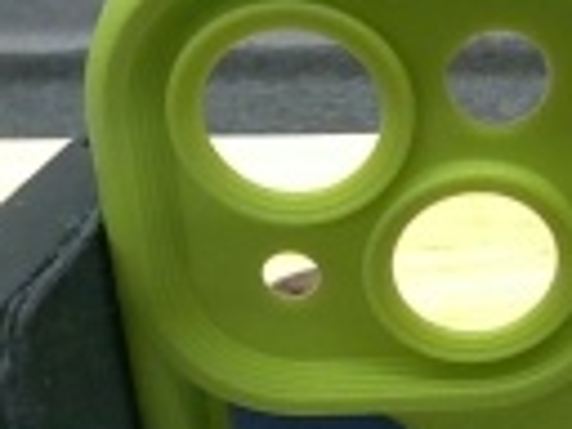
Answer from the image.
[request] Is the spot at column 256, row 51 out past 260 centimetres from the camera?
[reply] no
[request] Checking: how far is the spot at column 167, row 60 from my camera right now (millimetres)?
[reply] 70
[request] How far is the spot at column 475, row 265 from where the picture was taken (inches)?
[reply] 10.5
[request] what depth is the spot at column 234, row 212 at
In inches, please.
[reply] 3.0
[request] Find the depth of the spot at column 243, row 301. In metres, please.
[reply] 0.079
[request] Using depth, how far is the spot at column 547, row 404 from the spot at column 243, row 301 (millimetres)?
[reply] 26
